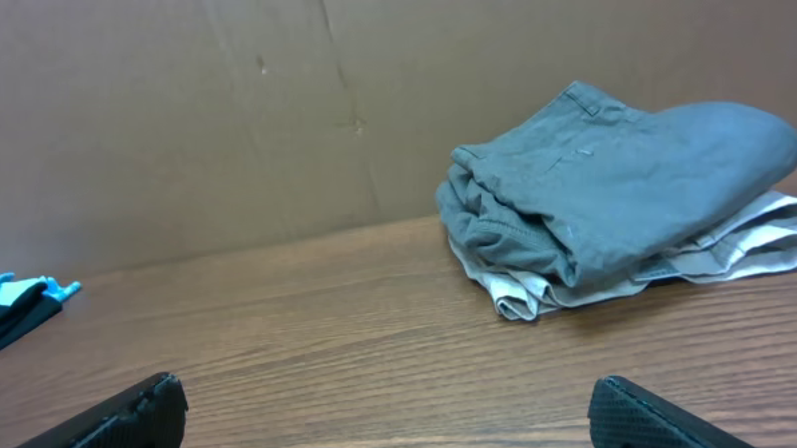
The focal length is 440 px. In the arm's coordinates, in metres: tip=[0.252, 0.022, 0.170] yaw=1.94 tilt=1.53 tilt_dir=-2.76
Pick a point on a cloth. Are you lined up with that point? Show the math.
Cloth: at (570, 198)
Where the gripper would land if it went straight down: below the image
Error right in the image ~ 0.137 m
Error up in the image ~ 0.283 m
Image right, in the arm's axes = (cos(yaw), sin(yaw)) = (cos(1.94), sin(1.94)) = (-0.361, 0.933)
Image up, in the arm's axes = (-sin(yaw), cos(yaw)) = (-0.933, -0.361)
Move = error right * image right + error up * image up = 0.137 * (-0.361, 0.933) + 0.283 * (-0.933, -0.361) = (-0.313, 0.026) m
New position = tip + move = (0.252, 0.022) + (-0.313, 0.026) = (-0.061, 0.048) m
Distance to move = sqrt((-0.313)**2 + 0.026**2) = 0.314 m
Lined up (within 0.02 m)? 0.314 >= 0.02, so no
